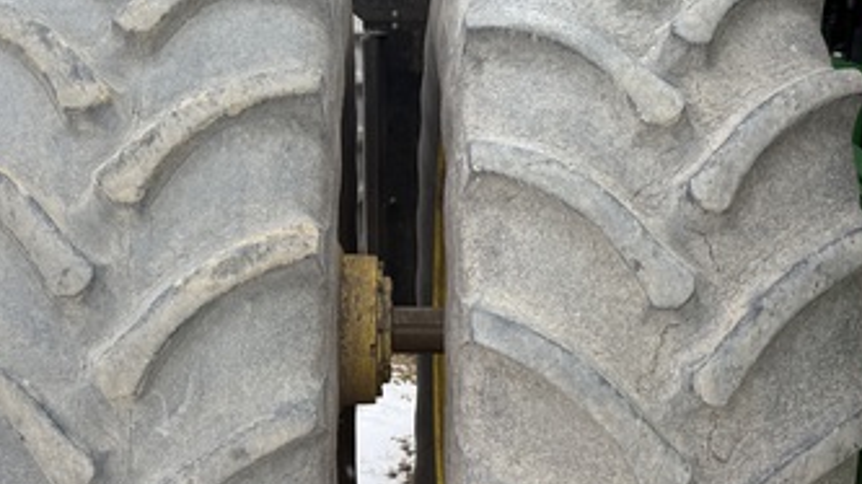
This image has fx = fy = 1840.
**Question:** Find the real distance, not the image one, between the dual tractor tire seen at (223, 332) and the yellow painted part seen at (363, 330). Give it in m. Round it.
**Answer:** 0.57 m

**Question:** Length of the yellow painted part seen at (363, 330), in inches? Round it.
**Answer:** 14 in

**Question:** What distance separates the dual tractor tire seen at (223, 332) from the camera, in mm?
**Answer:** 3832 mm

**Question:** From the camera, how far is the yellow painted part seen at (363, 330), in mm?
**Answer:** 4323 mm

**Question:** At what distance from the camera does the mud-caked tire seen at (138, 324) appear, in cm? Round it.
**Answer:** 376 cm

